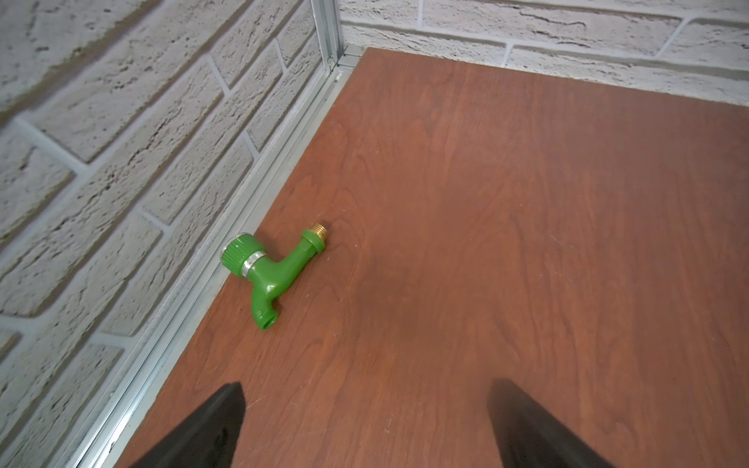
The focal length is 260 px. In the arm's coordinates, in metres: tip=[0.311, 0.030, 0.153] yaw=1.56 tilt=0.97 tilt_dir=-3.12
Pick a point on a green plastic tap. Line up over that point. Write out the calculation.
Green plastic tap: pixel (245, 259)
Spot straight below the gripper: (378, 390)
Gap right in the image ≈ -0.126 m
Gap up in the image ≈ 0.106 m
Image right, in the arm's axes = (cos(yaw), sin(yaw)) = (cos(1.56), sin(1.56)) = (0.011, 1.000)
Image up, in the arm's axes = (-sin(yaw), cos(yaw)) = (-1.000, 0.011)
Move = gap right × image right + gap up × image up = -0.126 × (0.011, 1.000) + 0.106 × (-1.000, 0.011) = (-0.107, -0.125) m
New position = tip + move = (0.311, 0.030) + (-0.107, -0.125) = (0.204, -0.095) m
Distance to move = √((-0.107)² + (-0.125)²) = 0.165 m
Lined up before moving (within 0.02 m)? 0.165 ≥ 0.02, so no
